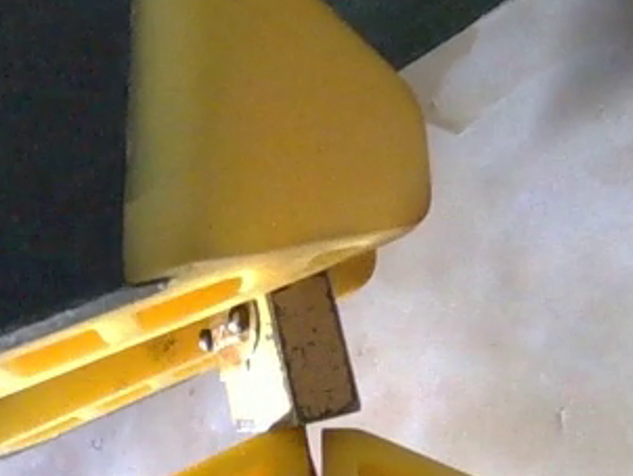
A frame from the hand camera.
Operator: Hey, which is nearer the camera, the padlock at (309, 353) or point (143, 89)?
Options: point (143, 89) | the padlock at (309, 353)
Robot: point (143, 89)
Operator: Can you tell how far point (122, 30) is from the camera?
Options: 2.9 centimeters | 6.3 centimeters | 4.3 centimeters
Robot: 6.3 centimeters
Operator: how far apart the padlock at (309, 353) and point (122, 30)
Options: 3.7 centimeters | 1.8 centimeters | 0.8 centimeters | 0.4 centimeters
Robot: 3.7 centimeters
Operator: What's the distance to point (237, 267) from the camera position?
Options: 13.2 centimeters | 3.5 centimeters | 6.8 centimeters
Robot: 6.8 centimeters
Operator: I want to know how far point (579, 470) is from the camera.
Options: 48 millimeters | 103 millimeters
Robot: 103 millimeters
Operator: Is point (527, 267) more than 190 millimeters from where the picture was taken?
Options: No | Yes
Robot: No
